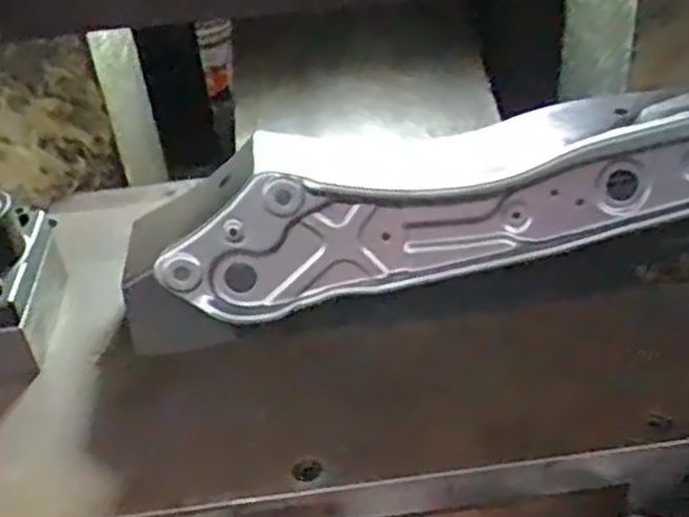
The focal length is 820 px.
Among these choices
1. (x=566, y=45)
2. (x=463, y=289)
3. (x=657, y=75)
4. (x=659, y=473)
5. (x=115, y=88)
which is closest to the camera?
(x=659, y=473)

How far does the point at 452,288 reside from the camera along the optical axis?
2.151ft

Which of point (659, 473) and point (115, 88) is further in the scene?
point (115, 88)

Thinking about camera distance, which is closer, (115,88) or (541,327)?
(541,327)

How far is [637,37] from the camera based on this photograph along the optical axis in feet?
3.559

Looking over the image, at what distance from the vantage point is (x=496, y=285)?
0.660 m

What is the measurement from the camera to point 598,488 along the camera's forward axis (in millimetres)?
593

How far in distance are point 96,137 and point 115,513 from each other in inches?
24.75

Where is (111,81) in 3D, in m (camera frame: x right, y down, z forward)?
(-0.322, -0.244, 1.137)

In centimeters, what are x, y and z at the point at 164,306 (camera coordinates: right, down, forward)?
(-14.5, 3.8, 66.2)

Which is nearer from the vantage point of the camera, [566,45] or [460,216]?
[460,216]

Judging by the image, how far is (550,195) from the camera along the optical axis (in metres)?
0.634

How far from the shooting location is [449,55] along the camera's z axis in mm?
1324

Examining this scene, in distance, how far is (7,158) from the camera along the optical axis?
1.084m

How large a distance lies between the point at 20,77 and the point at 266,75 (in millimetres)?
558

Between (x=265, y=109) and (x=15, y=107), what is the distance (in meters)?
0.620

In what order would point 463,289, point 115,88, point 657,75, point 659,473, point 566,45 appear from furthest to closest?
point 566,45 > point 115,88 > point 657,75 > point 463,289 > point 659,473

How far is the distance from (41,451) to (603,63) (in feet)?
2.910

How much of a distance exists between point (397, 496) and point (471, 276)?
184mm

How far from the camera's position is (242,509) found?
56.0cm

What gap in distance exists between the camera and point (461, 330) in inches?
27.18

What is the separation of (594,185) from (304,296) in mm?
243

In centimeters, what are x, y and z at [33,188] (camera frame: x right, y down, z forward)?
(-42.3, -9.5, 112.1)
